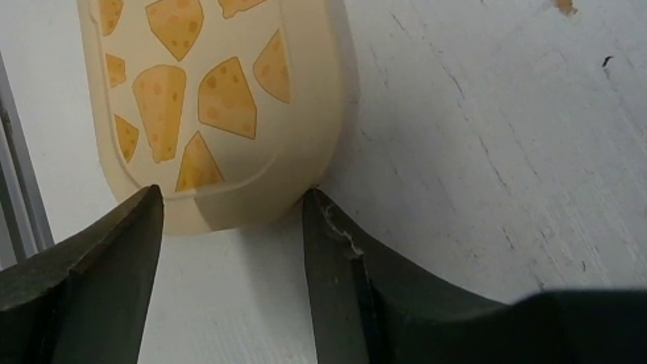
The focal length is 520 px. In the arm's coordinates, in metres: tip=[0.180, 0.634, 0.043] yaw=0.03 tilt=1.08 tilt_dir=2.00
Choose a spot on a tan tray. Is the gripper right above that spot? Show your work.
Tan tray: pixel (214, 66)
Where the gripper would land: (245, 200)
Gap right in the picture ≈ -0.011 m
Gap up in the picture ≈ 0.041 m
Picture right, in the arm's axes = (cos(yaw), sin(yaw)) = (cos(0.03), sin(0.03)) = (1.000, 0.030)
Picture up, in the arm's axes = (-sin(yaw), cos(yaw)) = (-0.030, 1.000)
Move = gap right × picture right + gap up × picture up = -0.011 × (1.000, 0.030) + 0.041 × (-0.030, 1.000) = (-0.012, 0.041) m
New position = tip + move = (0.180, 0.634) + (-0.012, 0.041) = (0.168, 0.675) m
Length of the move = √((-0.012)² + 0.041²) = 0.043 m
Lined up (within 0.02 m)? 0.043 ≥ 0.02, so no
